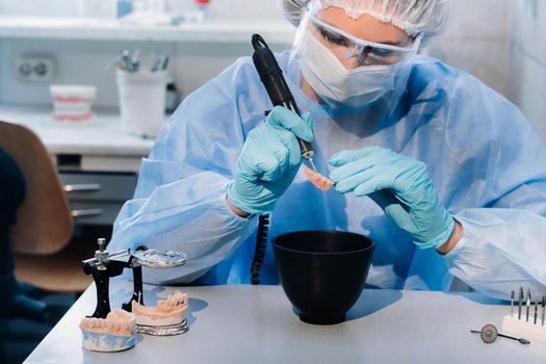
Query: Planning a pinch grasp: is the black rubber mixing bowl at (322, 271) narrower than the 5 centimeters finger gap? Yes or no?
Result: No.
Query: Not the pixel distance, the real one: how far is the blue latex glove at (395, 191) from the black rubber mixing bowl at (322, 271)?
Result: 14.8 centimeters or so.
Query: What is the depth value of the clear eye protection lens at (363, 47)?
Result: About 180.8 centimeters.
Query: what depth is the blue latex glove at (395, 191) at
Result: 171.1 centimeters from the camera.
